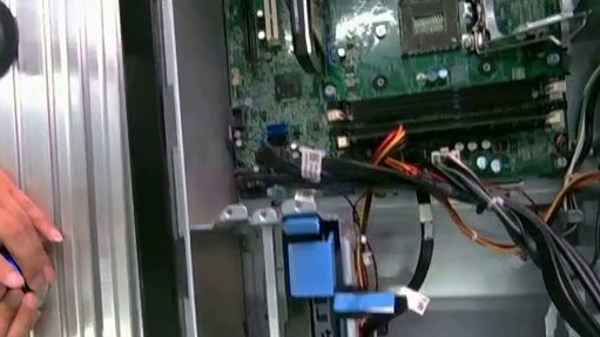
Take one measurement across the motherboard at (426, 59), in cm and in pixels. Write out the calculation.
Real size ≈ 24.5 cm
Edge pixels: (229, 69), (566, 52)
Size in pixels = sqrt((566 - 229)^2 + (69 - 52)^2) = 337 px
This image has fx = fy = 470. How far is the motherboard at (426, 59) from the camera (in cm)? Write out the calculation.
Depth = focal length * real size / size in pixels = 470 * 24.5 / 337 = 34.2 cm
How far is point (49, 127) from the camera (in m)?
0.454
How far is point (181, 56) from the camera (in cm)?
30.1
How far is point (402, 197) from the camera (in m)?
0.363
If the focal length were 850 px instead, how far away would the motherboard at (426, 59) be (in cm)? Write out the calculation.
Depth = focal length * real size / size in pixels = 850 * 24.5 / 337 = 61.8 cm
